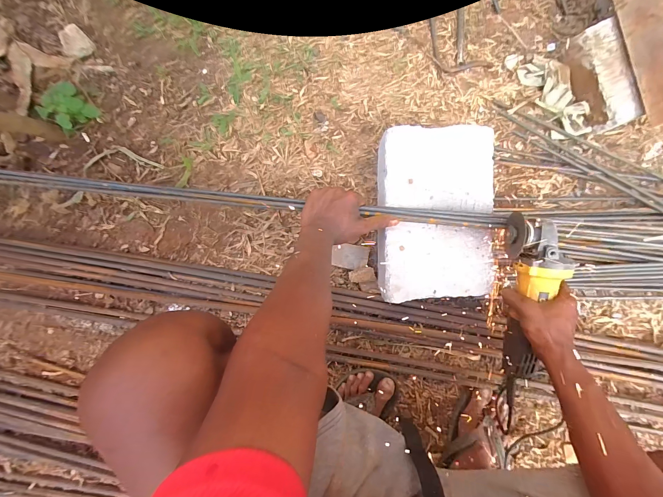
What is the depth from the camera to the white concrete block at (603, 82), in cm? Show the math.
Edges: (586, 28), (617, 127)
Physical size parallel to the image plane ≈ 21.1 cm
Size in pixels = √((617 - 586)² + (127 - 28)²) = 104 px
Focal length ≈ 300 px
Distance from the camera = focal length × physical size / size in pixels = 300 × 21.1 / 104 = 60.9 cm
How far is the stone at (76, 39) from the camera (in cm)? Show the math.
Edges: (65, 25), (91, 54)
Physical size parallel to the image plane ≈ 8.3 cm
Size in pixels = √((91 - 65)² + (54 - 25)²) = 39 px
Distance from the camera = focal length × physical size / size in pixels = 300 × 8.3 / 39 = 63.8 cm
